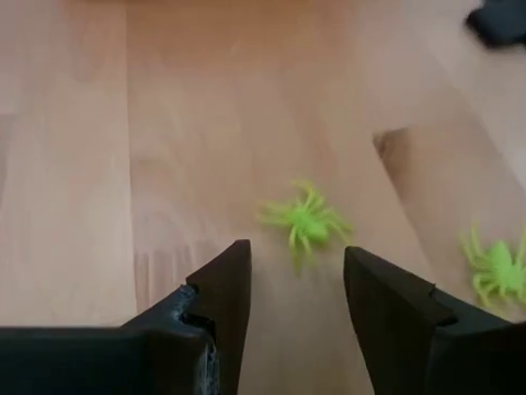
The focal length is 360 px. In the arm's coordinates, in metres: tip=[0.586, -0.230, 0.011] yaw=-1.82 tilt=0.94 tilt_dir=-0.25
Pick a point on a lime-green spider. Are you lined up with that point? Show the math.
Lime-green spider: at (305, 223)
Where the gripper would land if lowered straight down: (296, 263)
Gap right in the picture ≈ 0.003 m
Gap up in the picture ≈ 0.013 m
Picture right, in the arm's axes = (cos(yaw), sin(yaw)) = (cos(-1.82), sin(-1.82)) = (-0.247, -0.969)
Picture up, in the arm's axes = (-sin(yaw), cos(yaw)) = (0.969, -0.247)
Move = gap right * picture right + gap up * picture up = 0.003 * (-0.247, -0.969) + 0.013 * (0.969, -0.247) = (0.012, -0.006) m
Target = tip + move = (0.586, -0.230) + (0.012, -0.006) = (0.598, -0.236) m
Length of the move = sqrt(0.012^2 + (-0.006)^2) = 0.013 m
Lined up (within 0.02 m)? 0.013 < 0.02, so yes
